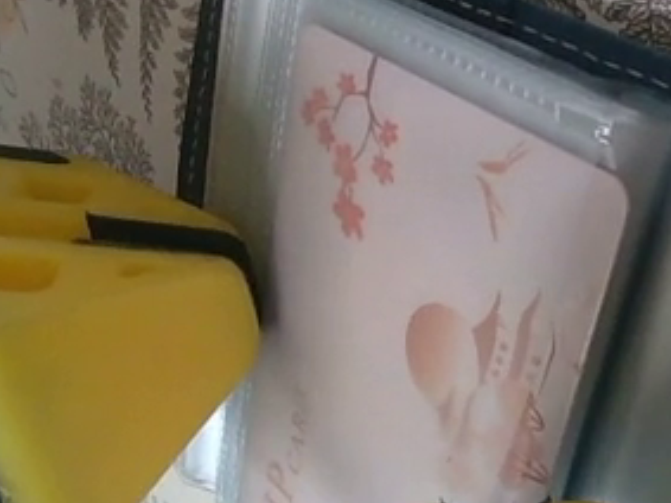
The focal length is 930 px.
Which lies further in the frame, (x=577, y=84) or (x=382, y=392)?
(x=382, y=392)

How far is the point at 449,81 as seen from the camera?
10.0 centimetres

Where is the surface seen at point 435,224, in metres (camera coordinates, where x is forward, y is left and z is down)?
(0.105, -0.011, -0.003)

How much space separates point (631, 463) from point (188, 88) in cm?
9.6

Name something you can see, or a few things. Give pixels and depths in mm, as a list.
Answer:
- top sleeve (435,264): 106 mm

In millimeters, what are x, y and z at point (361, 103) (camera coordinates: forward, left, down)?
(112, -3, -18)

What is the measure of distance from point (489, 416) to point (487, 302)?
0.013 meters

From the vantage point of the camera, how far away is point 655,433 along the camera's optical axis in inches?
3.72

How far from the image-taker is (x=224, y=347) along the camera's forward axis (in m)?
0.127

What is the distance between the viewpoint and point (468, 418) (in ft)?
0.349

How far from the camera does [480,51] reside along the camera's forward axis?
3.85 inches

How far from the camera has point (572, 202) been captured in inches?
3.50

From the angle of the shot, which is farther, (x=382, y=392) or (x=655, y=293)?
(x=382, y=392)

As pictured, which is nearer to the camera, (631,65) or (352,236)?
(631,65)

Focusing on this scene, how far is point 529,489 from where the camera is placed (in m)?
0.101

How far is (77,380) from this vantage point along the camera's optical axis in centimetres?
11.0

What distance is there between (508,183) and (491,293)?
12 mm

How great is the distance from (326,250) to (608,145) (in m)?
0.047
